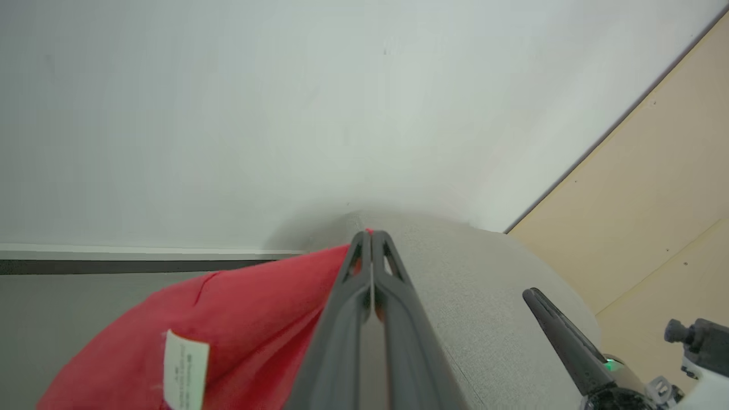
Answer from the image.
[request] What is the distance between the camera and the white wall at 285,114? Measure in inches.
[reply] The depth is 19.4 in.
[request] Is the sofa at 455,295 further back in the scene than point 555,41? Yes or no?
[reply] no
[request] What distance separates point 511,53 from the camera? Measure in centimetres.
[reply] It's 66.3 cm away.
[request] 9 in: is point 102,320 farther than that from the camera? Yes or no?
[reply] yes
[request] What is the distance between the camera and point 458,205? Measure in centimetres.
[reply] 109.7 cm from the camera.
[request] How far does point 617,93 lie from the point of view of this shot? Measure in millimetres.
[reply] 1126 mm, roughly.
